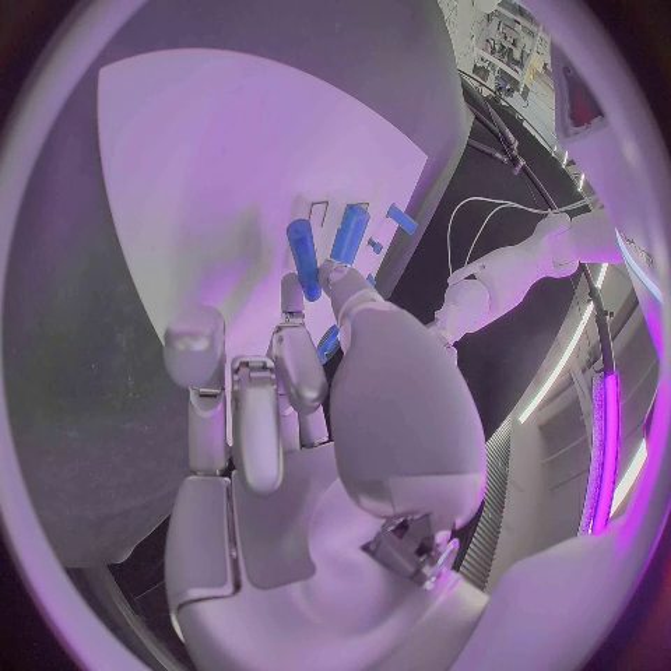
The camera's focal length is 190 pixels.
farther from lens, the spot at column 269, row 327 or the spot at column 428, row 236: The spot at column 428, row 236.
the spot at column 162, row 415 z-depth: 129 millimeters.
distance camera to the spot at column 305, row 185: 119 millimeters.
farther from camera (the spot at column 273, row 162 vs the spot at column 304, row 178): The spot at column 304, row 178.
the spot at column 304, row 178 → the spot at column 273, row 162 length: 29 millimeters.
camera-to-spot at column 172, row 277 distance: 81 millimeters.
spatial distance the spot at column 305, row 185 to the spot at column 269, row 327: 117 millimeters.
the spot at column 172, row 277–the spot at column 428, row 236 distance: 814 millimeters.
